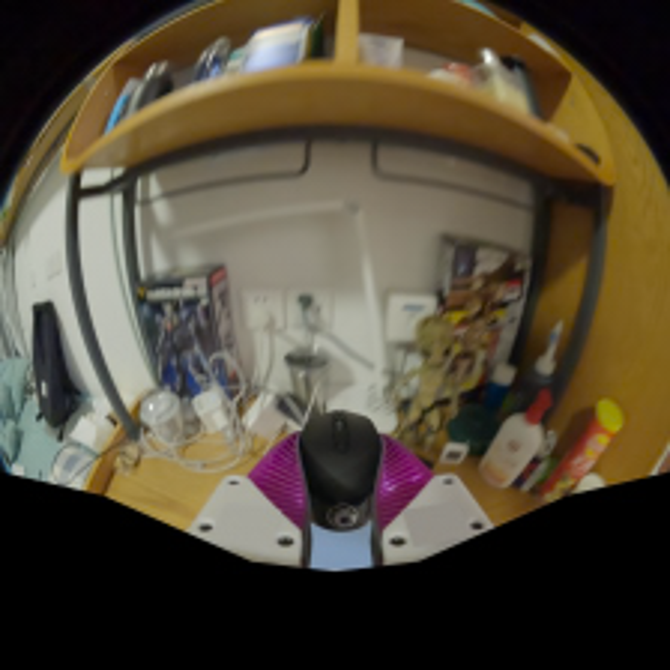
How far away does the wooden shelf located at 330,115 sit from the point where this was shot? Reply in plain English. The depth is 23.1 cm.
What depth does the camera see the wooden desk located at 210,480 at? Reply in plain English. About 37.4 cm from the camera.
How far back from point 157,157 is point 261,210 along the optical axis? Reply in plain English. 17.0 cm more distance.
Which has the larger distance to the camera, point 360,545 or point 240,450? Reply in plain English. Point 240,450, it's more distant.
